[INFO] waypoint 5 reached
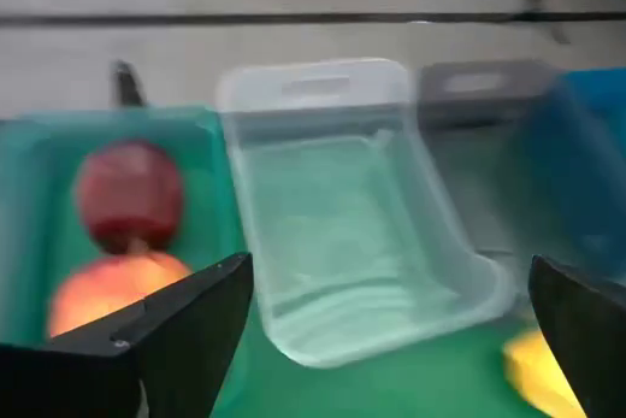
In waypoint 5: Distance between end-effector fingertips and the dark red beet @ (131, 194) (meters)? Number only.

0.185

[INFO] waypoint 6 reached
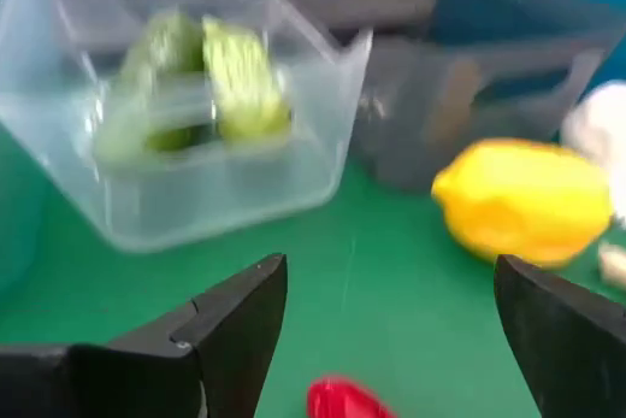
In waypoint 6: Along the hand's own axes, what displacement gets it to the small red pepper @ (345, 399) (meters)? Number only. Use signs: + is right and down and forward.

-0.009, +0.047, +0.001

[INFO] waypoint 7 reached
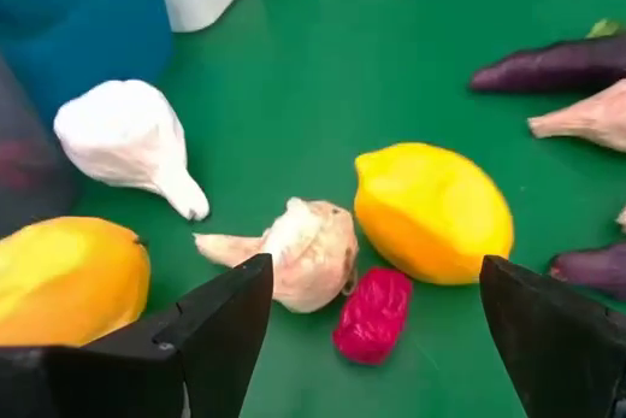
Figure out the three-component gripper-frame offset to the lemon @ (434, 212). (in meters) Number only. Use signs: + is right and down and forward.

+0.023, -0.004, +0.036

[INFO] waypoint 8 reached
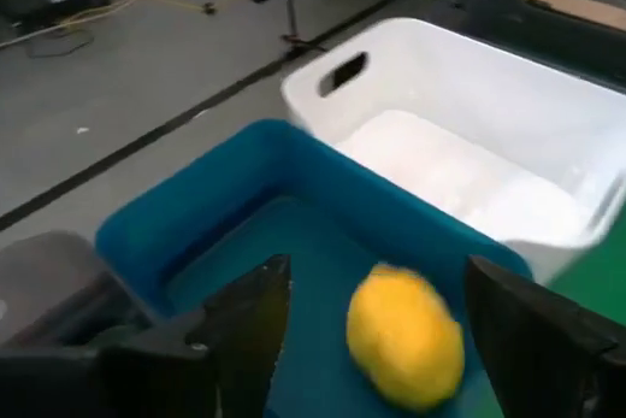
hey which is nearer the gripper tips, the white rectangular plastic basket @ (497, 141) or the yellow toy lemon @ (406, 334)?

yellow toy lemon

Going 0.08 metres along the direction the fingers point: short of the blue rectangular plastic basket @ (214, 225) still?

Yep.

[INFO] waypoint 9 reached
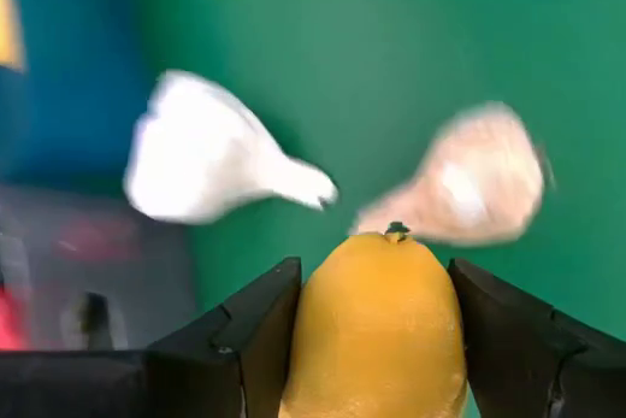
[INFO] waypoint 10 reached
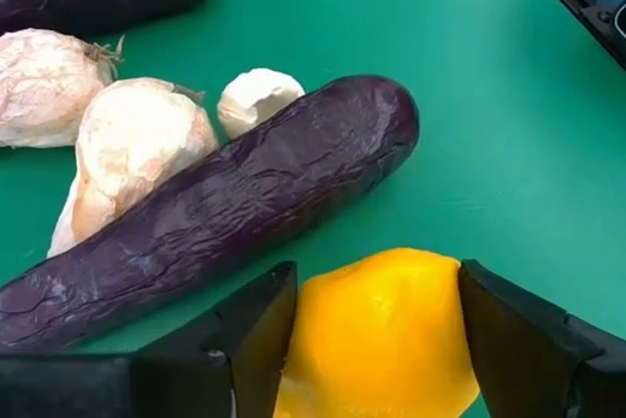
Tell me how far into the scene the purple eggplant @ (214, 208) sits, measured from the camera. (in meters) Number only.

0.116

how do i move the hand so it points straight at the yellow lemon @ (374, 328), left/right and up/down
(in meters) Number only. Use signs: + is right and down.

-0.003, +0.002

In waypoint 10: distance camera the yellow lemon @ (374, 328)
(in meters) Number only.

0.090

